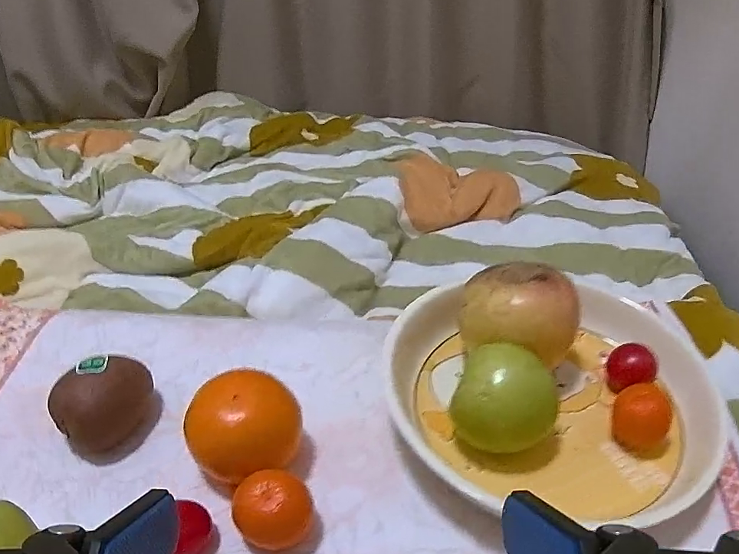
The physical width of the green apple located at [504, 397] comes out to 53 mm.
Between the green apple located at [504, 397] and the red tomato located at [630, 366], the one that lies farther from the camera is the red tomato.
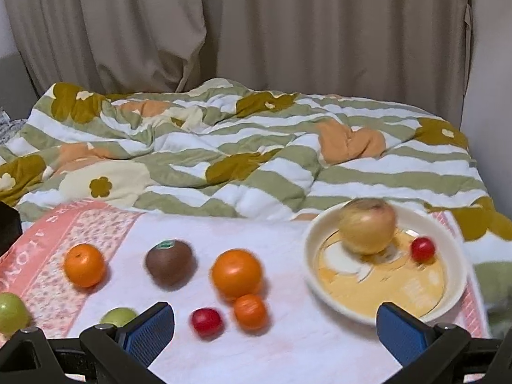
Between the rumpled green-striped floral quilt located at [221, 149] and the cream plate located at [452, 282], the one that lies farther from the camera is the rumpled green-striped floral quilt.
